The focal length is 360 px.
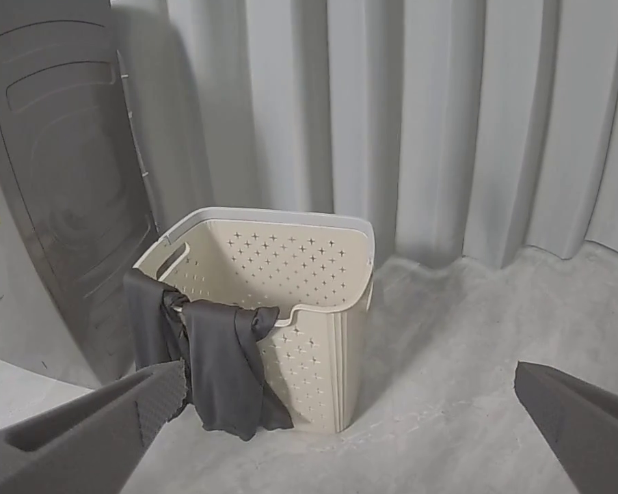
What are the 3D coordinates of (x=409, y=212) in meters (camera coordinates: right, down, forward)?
(0.289, -0.095, 0.990)

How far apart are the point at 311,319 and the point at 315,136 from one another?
0.554 metres

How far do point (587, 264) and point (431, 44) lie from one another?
34.59 inches

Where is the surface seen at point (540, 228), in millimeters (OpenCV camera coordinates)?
(736, -39, 997)

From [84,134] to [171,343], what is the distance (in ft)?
1.485

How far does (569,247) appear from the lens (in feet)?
3.149

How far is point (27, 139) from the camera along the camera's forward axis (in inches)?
19.72

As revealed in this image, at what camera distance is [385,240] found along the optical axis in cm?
105.0

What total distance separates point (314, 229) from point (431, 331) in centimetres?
42.0

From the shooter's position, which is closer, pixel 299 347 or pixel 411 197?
pixel 299 347

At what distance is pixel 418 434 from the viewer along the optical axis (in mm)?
641

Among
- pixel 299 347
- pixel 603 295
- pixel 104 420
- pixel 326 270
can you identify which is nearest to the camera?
pixel 104 420

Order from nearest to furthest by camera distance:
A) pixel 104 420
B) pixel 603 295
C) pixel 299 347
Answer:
pixel 104 420 → pixel 299 347 → pixel 603 295

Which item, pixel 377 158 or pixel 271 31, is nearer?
pixel 271 31

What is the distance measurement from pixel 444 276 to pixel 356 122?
53.6 cm

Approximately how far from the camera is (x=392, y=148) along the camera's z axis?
89.1 cm

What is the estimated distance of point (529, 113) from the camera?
743 mm

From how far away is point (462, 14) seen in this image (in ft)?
2.165

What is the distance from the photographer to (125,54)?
0.775 metres

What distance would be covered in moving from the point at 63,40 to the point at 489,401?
1.111 meters

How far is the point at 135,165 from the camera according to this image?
83.0 centimetres

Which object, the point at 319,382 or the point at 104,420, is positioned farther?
the point at 319,382

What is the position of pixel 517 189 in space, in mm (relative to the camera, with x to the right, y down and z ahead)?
(565, -143, 859)
